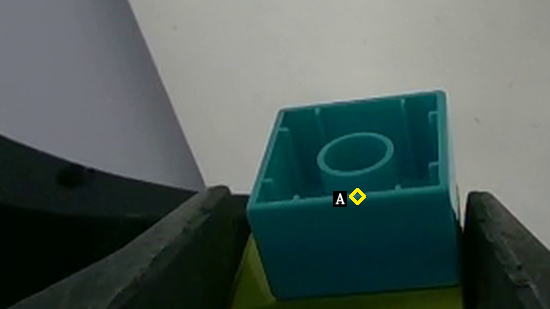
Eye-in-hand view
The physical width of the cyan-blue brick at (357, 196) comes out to 0.033 m.
